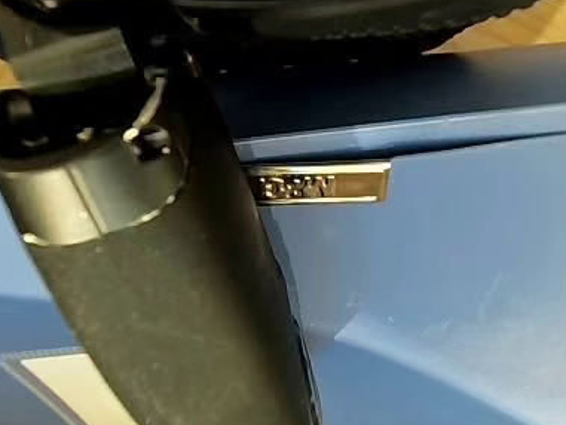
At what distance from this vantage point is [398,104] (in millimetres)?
74

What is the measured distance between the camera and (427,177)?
7.9cm

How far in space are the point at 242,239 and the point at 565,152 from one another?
57 millimetres

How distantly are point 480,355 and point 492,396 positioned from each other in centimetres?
1.8

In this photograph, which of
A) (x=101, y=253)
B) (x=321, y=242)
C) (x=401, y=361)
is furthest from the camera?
(x=401, y=361)

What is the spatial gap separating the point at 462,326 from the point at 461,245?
0.026m

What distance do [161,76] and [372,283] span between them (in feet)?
0.206

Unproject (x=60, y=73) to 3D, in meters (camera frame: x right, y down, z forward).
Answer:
(-0.030, -0.019, 0.059)

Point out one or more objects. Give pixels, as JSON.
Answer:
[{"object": "white label", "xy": [75, 403]}]

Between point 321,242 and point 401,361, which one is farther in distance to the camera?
point 401,361

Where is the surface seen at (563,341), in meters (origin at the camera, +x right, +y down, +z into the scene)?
(0.068, 0.031, 0.112)

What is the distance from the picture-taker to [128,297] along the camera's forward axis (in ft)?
0.212

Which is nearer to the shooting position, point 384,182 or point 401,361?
point 384,182

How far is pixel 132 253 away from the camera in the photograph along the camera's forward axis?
0.061 meters

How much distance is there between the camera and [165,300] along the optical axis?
0.066 meters

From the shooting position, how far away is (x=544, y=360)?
0.116 meters

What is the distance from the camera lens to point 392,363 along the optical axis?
0.116 meters

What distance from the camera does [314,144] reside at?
7.3cm
